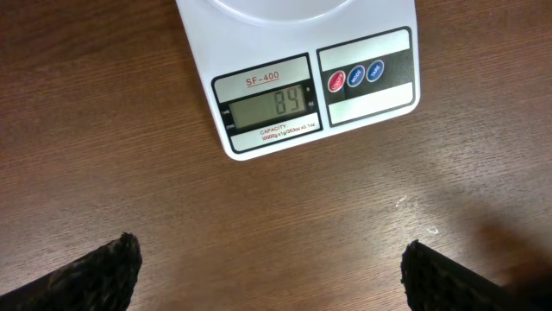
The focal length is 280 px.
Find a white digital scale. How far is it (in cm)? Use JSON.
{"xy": [307, 63], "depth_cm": 19.0}
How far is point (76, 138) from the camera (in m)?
0.205
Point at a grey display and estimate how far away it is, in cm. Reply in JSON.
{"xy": [277, 104], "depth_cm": 19.6}
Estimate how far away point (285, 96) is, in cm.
19.5
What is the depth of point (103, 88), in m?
0.199
